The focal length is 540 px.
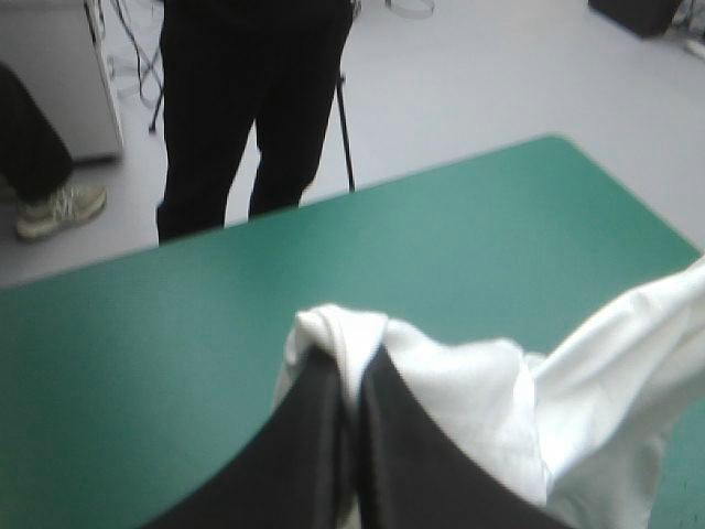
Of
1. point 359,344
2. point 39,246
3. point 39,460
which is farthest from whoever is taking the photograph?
point 39,246

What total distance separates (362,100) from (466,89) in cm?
51.8

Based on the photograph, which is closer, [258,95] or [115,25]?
[258,95]

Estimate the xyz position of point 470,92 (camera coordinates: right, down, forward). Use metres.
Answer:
(0.577, -0.684, 2.567)

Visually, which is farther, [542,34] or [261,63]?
[542,34]

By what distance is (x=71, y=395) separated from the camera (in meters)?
0.58

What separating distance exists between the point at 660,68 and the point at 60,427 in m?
3.18

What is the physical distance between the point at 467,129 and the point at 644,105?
0.94 m

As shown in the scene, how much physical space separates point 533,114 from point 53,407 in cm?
233.9

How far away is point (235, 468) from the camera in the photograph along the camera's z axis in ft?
0.23

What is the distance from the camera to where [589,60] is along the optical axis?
2.87m

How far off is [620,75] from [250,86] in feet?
7.69

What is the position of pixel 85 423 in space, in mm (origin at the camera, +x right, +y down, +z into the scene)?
(-270, 192, 565)

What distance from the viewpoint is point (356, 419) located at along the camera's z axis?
100 millimetres

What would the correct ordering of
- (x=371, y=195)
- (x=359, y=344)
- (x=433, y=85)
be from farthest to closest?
(x=433, y=85)
(x=371, y=195)
(x=359, y=344)

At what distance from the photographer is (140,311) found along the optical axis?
26.17 inches

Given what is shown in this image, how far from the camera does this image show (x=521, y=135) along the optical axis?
2360mm

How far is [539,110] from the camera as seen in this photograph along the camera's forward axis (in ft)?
8.20

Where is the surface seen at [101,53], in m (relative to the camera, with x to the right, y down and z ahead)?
(-0.804, -0.602, 1.799)

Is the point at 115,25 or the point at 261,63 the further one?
the point at 115,25

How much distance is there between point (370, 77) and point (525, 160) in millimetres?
1765

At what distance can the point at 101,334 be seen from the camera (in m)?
0.64

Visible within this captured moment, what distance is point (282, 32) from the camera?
3.497ft
